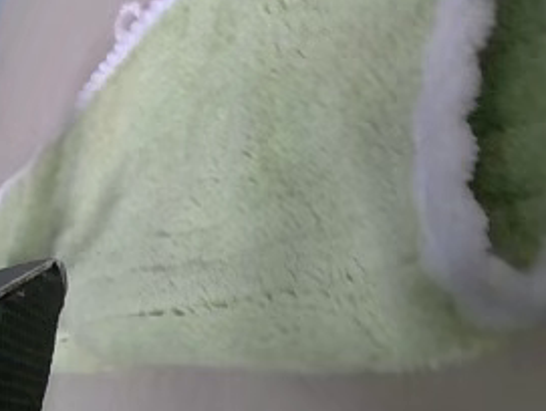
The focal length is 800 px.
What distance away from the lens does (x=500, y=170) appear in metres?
0.10

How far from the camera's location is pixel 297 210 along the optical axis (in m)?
0.14

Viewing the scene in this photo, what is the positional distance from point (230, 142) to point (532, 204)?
0.08m

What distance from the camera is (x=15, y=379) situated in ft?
0.27

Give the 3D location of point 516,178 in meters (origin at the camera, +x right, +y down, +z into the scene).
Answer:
(0.031, -0.003, 0.101)

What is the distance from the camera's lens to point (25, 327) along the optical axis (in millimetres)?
87

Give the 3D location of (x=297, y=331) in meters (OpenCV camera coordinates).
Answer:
(0.004, 0.023, 0.146)

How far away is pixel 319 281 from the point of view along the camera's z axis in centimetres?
13.5

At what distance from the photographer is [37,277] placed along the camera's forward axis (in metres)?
0.09

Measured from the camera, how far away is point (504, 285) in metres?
0.10

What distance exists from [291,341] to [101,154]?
157 millimetres

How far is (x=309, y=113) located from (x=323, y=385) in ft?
0.16

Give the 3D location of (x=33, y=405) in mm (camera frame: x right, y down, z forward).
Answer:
(-27, 23, 90)

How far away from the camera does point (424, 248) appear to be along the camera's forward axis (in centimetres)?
10.9

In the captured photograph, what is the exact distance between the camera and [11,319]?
0.268ft
